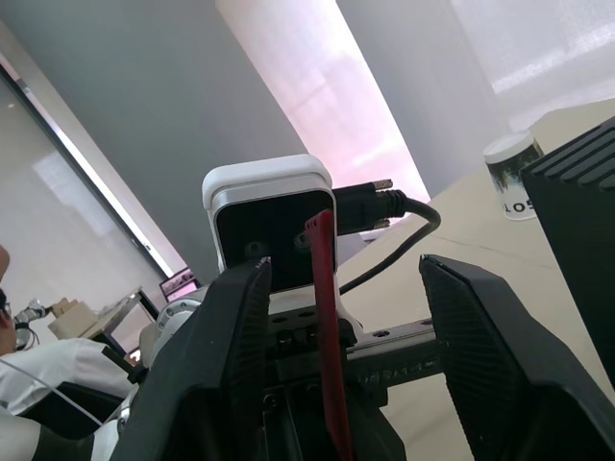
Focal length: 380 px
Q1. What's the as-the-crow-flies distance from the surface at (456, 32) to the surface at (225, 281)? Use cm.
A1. Roughly 97.0 centimetres.

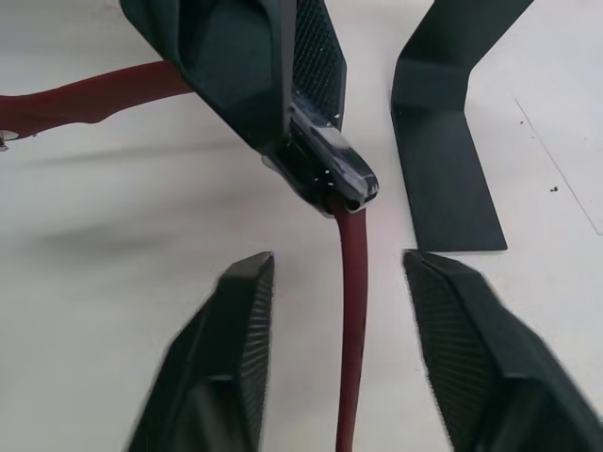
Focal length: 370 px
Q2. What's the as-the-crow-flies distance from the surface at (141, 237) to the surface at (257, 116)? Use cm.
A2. Roughly 11.1 centimetres.

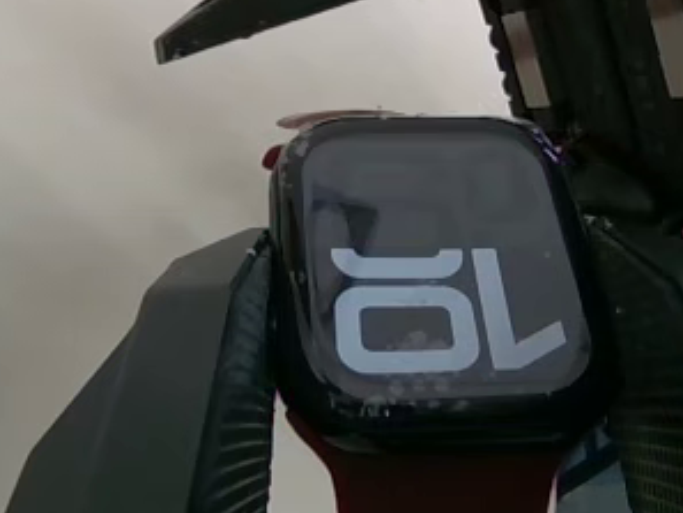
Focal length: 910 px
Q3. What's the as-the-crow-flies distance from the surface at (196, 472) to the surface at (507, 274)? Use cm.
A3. Roughly 4.1 centimetres.

